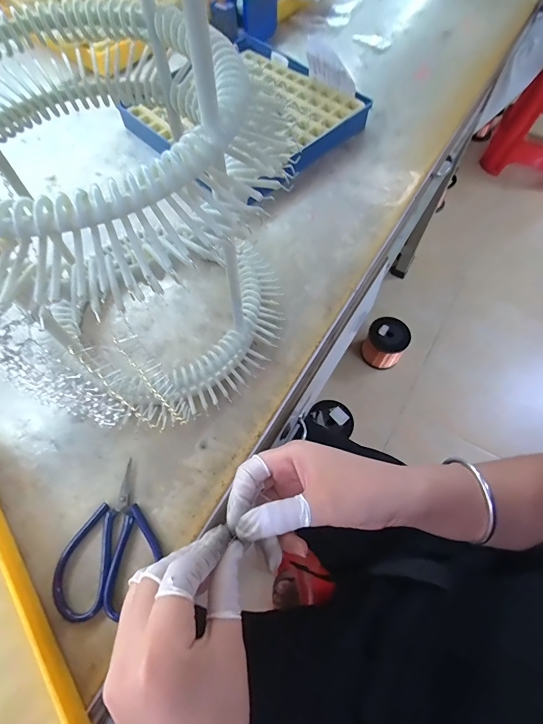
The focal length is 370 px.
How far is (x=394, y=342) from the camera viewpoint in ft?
3.605

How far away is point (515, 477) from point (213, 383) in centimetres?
26.7

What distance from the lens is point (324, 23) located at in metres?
0.732

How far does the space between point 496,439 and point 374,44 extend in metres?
1.189

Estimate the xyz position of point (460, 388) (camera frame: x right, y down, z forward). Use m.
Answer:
(0.672, 0.094, 1.321)

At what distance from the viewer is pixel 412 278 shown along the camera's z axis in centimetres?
135.8

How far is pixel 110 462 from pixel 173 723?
0.219 metres

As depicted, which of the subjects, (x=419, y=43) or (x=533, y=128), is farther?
(x=533, y=128)

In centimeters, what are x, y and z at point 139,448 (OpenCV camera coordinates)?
(-12.2, 8.0, 34.3)

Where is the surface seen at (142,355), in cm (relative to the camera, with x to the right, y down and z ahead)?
(-13.6, -0.7, 38.8)

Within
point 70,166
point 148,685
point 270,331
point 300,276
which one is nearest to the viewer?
point 148,685

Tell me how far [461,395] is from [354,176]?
41.26 inches

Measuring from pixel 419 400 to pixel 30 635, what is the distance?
1314 mm

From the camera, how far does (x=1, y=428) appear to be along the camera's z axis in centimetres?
35.5

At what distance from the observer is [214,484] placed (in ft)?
1.076

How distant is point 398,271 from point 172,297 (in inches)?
44.21

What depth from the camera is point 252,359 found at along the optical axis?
0.370m

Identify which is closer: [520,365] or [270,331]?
[270,331]

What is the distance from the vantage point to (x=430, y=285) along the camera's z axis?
1.358 m

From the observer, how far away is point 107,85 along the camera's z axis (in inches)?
11.43

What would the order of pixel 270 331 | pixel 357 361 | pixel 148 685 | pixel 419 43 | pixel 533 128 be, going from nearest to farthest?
pixel 148 685, pixel 270 331, pixel 419 43, pixel 357 361, pixel 533 128

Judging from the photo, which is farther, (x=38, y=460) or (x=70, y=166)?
(x=70, y=166)

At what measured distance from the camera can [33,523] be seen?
313mm
